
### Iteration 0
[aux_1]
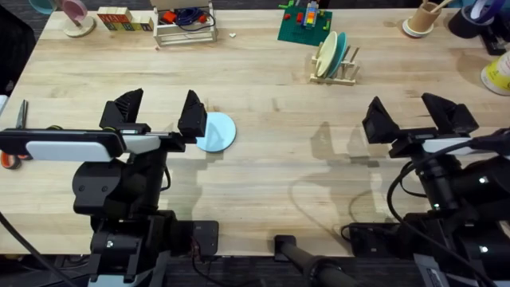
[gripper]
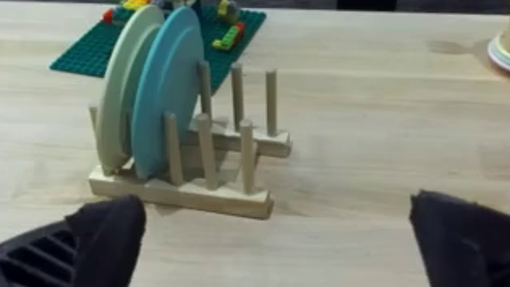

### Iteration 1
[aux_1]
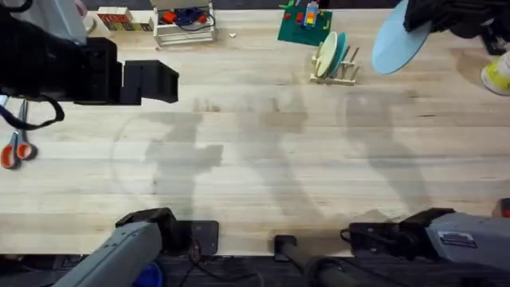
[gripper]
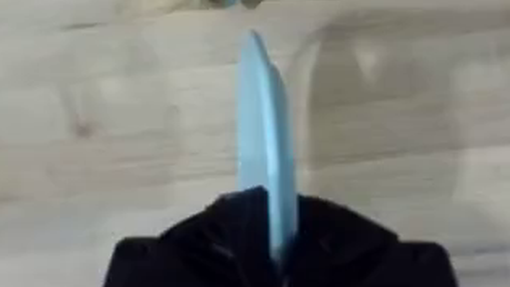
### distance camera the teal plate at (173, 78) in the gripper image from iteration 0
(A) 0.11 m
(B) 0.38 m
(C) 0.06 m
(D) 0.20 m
(B)

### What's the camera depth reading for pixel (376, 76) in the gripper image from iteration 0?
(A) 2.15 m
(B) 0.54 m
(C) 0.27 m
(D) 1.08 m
(B)

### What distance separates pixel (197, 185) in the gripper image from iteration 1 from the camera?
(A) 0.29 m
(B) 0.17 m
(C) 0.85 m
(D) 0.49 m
(D)

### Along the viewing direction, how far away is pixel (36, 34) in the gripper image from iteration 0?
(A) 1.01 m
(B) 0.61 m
(B)

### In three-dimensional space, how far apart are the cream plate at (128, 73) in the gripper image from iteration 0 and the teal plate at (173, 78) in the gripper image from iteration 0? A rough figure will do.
0.03 m

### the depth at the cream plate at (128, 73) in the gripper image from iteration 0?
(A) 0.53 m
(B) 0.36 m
(B)

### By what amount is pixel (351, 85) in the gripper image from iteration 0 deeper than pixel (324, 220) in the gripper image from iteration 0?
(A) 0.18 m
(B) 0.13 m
(B)

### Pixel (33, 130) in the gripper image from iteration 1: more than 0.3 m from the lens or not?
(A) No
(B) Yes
(B)

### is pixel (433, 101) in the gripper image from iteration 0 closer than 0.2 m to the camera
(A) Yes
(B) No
(B)

